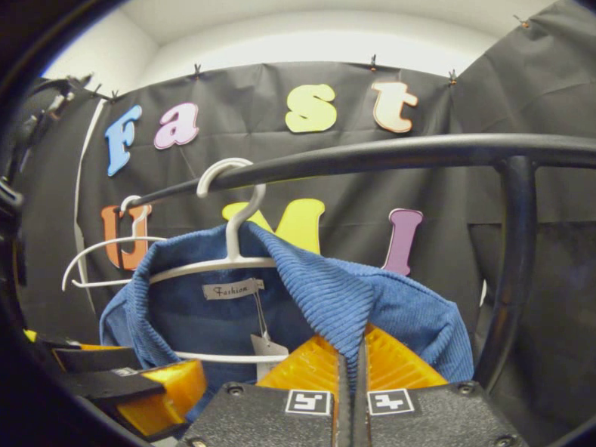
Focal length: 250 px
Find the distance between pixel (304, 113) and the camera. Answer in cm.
Around 81.7 cm.
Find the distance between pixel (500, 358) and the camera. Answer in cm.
Around 8.1 cm.
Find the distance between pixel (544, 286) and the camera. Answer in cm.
Around 35.2 cm.
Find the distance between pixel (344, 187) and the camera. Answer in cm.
Around 79.2 cm.
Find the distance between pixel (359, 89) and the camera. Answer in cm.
Around 80.7 cm.
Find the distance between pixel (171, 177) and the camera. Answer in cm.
Around 78.7 cm.
